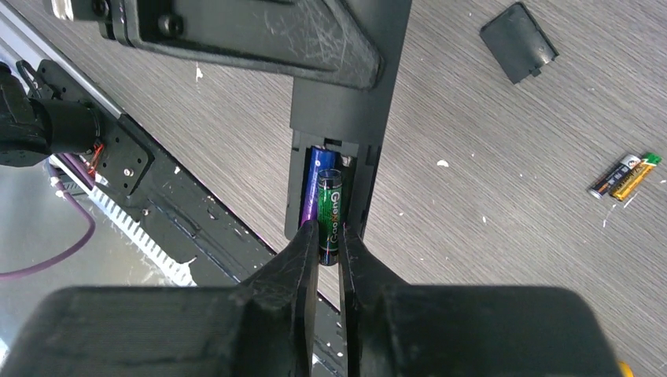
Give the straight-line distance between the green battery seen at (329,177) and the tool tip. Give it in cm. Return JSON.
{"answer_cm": 2.8}
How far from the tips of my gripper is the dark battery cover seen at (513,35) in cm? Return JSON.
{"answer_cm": 25.0}
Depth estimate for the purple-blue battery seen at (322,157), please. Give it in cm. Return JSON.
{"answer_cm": 13.8}
